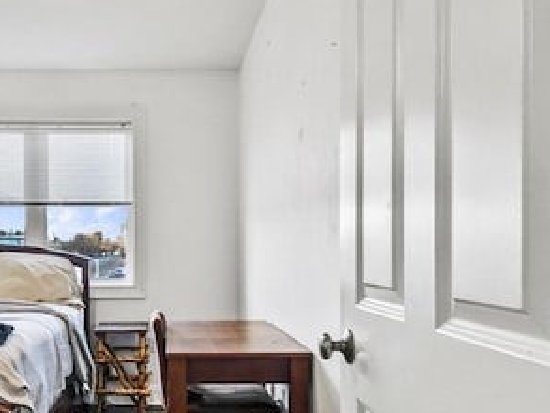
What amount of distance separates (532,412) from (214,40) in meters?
3.53

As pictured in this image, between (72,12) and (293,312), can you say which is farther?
(72,12)

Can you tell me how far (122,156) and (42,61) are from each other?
2.87ft

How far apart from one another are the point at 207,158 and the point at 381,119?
348 centimetres

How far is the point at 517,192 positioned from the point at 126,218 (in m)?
3.93

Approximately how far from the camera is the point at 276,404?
2239mm

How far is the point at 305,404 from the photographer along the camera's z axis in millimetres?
2086

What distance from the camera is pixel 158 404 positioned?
3.93 meters

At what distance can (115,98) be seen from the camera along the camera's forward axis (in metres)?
4.35

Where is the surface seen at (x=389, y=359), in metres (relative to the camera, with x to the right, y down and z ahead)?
(0.17, 0.24, 0.97)

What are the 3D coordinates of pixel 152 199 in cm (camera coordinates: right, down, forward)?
(-91, -5, 435)

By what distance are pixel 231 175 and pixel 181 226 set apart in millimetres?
528

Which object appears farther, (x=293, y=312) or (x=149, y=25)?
(x=149, y=25)

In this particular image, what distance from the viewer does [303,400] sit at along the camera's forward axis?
82.1 inches

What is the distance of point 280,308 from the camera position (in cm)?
275

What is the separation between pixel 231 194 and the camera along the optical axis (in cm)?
445

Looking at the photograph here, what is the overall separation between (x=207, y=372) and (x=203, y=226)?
2417 millimetres

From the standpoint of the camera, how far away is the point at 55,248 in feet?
13.8

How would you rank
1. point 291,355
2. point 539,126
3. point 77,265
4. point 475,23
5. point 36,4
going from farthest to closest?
point 77,265 → point 36,4 → point 291,355 → point 475,23 → point 539,126

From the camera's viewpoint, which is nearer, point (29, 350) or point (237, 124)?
point (29, 350)

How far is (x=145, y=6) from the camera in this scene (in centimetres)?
328

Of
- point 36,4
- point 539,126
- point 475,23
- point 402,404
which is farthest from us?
point 36,4

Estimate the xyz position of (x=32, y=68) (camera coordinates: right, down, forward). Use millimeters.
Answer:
(-1758, -1003, 4192)
